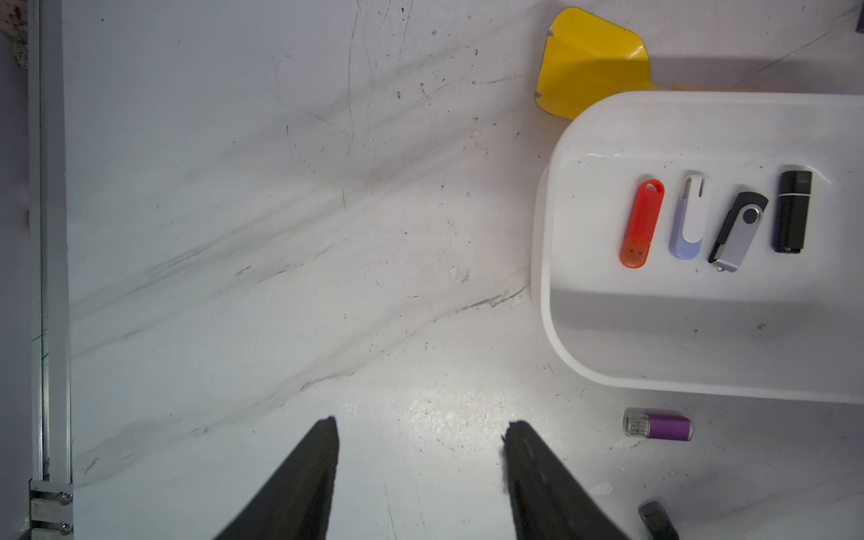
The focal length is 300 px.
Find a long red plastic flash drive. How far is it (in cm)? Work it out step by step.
Location: (642, 225)
Endpoints: (629, 267), (654, 179)
Span in pixels = √((654 − 629)² + (267 − 179)²) = 91 px
Real span ≈ 6.8 cm
Distance from the camera = focal length × real span / span in pixels = 300 × 6.8 / 91 = 22.4 cm
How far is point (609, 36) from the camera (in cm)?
22.0
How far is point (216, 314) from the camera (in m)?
0.268
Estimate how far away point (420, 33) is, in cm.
24.6
